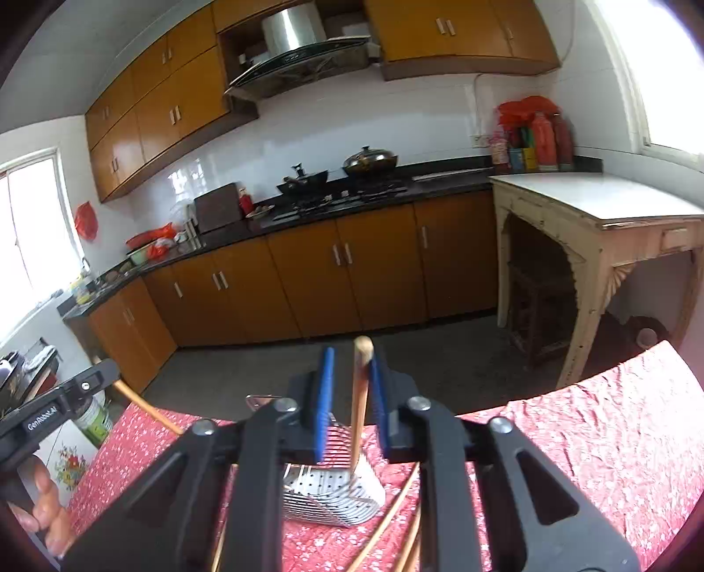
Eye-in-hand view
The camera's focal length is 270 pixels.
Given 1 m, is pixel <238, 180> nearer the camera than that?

no

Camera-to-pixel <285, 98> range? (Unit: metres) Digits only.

1.47

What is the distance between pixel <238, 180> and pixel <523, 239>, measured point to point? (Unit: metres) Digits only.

1.86

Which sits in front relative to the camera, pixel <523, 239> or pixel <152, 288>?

pixel <523, 239>

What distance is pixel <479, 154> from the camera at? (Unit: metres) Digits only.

1.50

